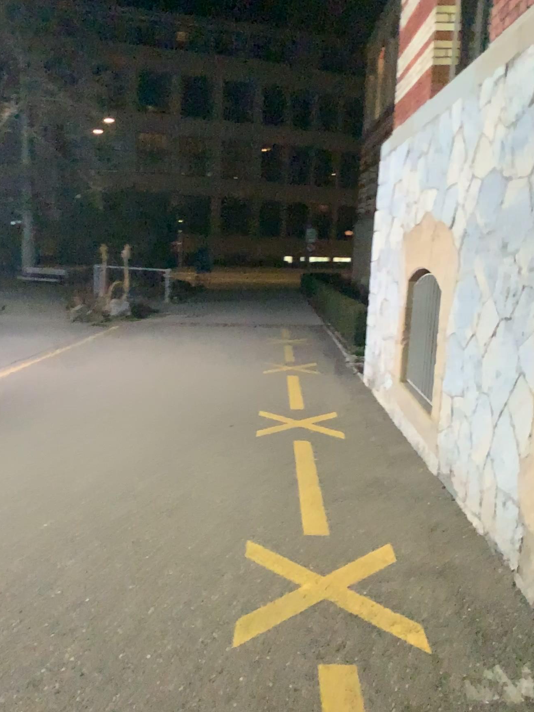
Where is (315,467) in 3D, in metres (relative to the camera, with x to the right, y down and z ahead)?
(0.36, 0.82, 4.80)

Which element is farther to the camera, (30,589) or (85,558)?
(85,558)

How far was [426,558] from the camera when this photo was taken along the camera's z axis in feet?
11.0

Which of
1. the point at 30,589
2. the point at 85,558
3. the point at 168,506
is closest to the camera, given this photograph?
the point at 30,589

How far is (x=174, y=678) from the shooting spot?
2384 mm

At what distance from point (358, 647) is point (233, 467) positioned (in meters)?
2.34

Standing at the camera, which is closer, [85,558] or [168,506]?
[85,558]

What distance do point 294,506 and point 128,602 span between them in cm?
142

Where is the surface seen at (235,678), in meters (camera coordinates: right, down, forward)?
(-0.11, 1.19, 2.38)

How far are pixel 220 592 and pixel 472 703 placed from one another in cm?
118

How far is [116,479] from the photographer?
450 cm

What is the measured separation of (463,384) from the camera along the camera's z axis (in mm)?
4269

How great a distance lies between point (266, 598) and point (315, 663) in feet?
1.64

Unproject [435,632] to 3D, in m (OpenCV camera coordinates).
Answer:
(0.70, 1.15, 2.70)

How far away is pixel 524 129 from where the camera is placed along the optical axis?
10.7 feet

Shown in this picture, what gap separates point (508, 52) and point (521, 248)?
1220mm

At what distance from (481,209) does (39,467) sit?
11.4 feet

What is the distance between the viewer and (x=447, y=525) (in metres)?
3.76

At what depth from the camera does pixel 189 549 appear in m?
3.44

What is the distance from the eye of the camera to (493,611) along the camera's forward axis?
285cm

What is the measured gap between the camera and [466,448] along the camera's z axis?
4.15 meters

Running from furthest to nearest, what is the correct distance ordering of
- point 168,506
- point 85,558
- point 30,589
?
point 168,506 → point 85,558 → point 30,589
